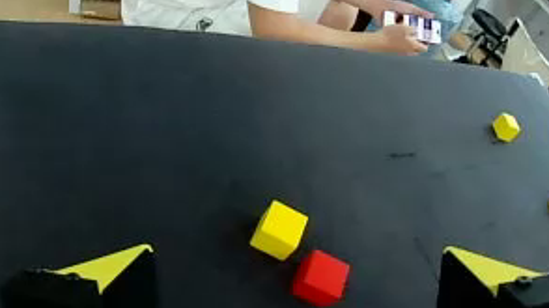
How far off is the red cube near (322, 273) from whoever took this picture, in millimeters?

270 millimeters

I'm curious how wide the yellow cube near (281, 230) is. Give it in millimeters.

34 millimeters

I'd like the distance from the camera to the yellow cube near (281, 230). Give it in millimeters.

282 millimeters

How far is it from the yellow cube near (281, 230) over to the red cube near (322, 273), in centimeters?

4 centimeters

